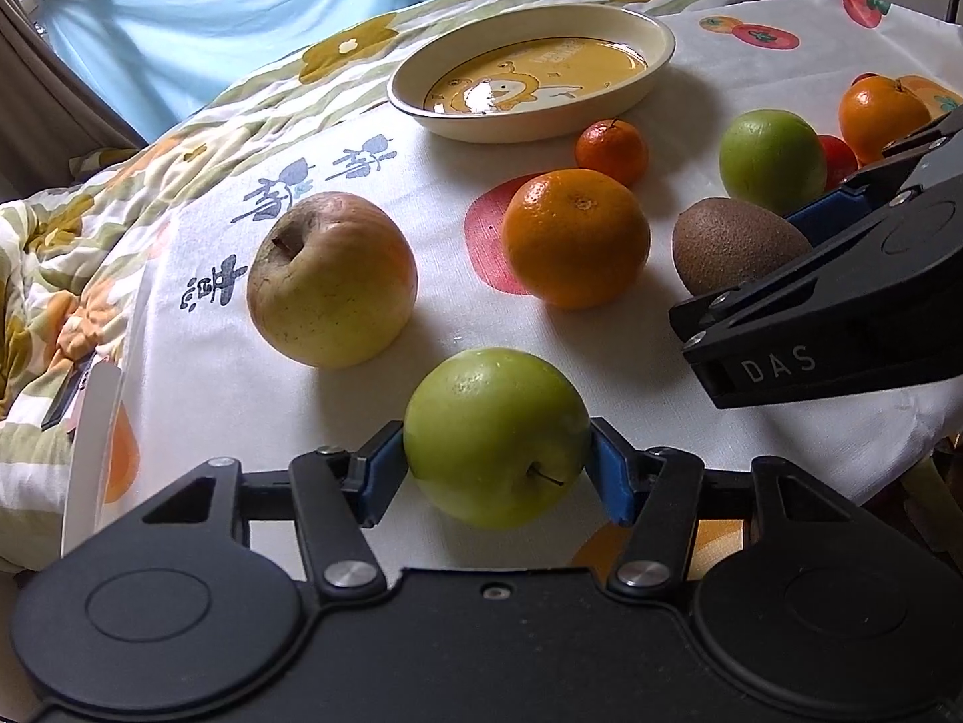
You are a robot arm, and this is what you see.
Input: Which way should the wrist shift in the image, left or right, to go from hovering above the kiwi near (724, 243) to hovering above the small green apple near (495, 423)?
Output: Left
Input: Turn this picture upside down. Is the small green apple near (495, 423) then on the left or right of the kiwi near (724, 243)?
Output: Right
